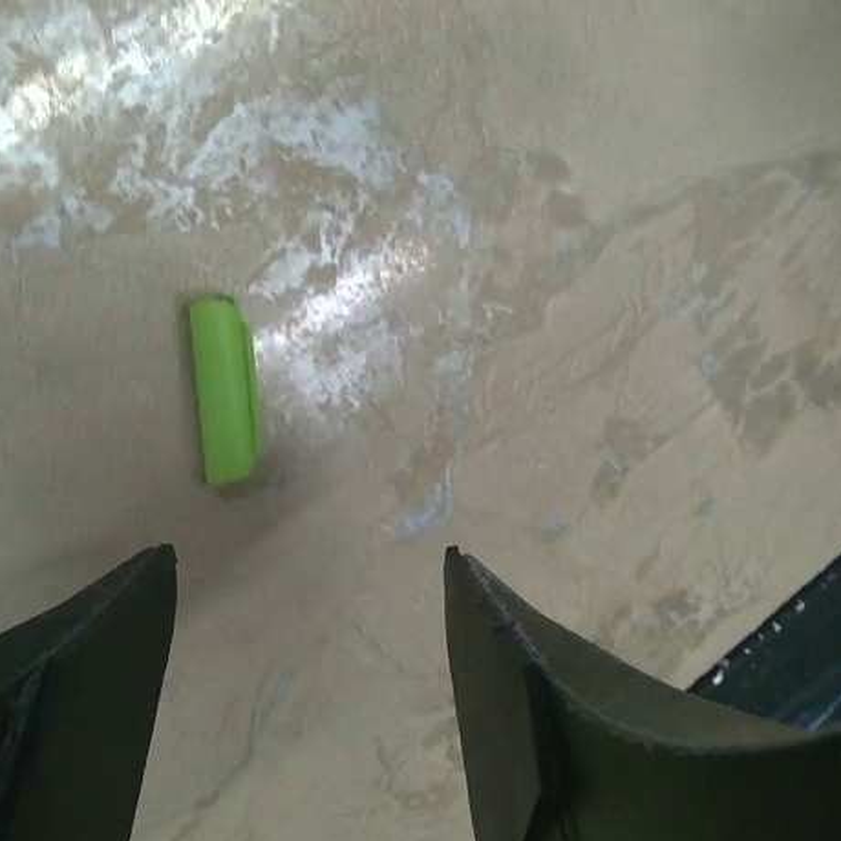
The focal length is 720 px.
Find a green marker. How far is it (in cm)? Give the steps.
Pixel: (229, 419)
Opposite edges: (217, 295), (237, 482)
Apparent size = sqrt((237 - 217)^2 + (482 - 295)^2) = 188 px
True size: about 4.2 cm
Depth = focal length * true size / apparent size = 720 * 4.2 / 188 = 16.1 cm
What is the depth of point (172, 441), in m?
0.168
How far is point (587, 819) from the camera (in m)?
0.060
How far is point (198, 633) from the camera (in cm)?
18.4
